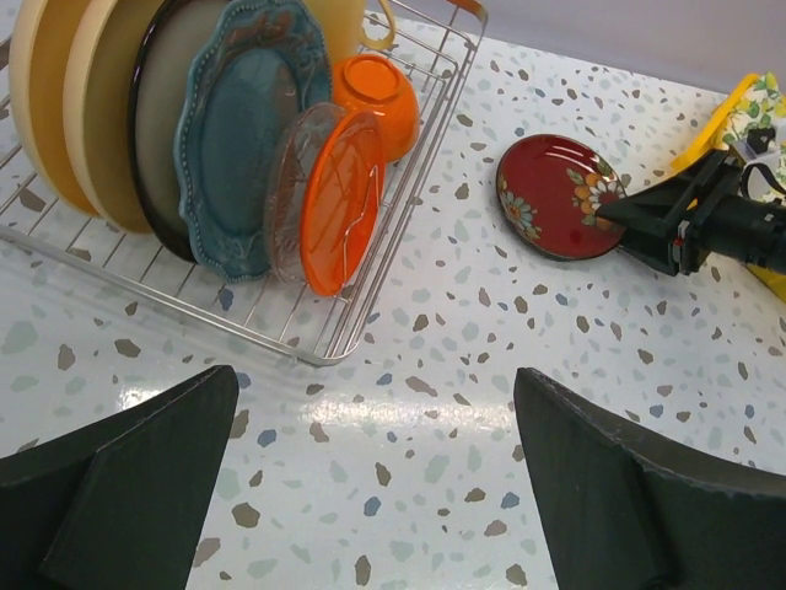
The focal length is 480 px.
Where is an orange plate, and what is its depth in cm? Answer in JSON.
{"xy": [348, 175], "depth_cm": 36.3}
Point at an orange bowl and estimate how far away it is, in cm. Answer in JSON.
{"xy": [366, 82], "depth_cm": 43.5}
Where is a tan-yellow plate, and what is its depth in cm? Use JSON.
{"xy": [44, 30], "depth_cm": 24.9}
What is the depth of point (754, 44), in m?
0.679
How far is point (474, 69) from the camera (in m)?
0.601
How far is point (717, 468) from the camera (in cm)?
7.5
